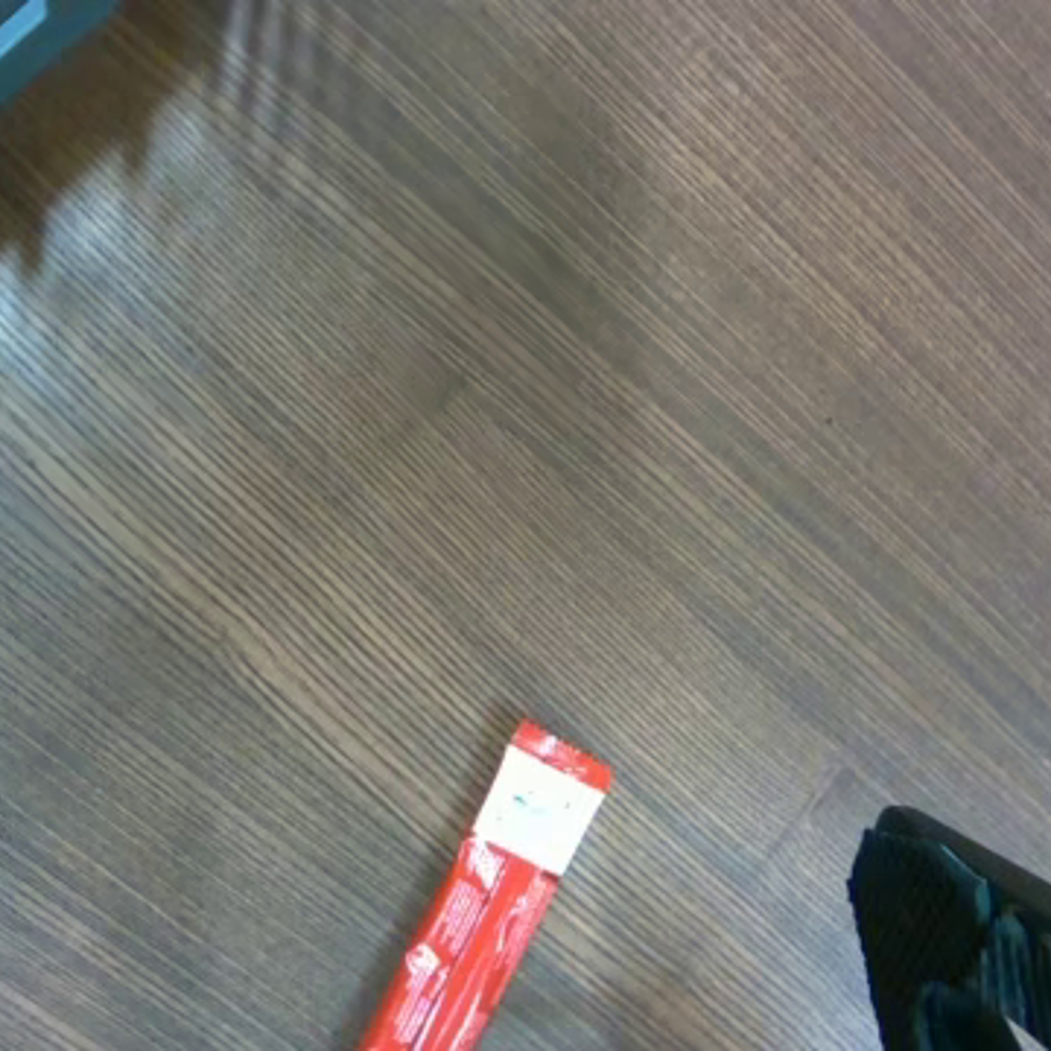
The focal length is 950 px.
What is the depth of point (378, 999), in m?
0.25
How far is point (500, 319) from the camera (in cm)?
26.8
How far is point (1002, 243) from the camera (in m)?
0.31
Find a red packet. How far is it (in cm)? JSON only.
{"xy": [547, 792], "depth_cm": 25.9}
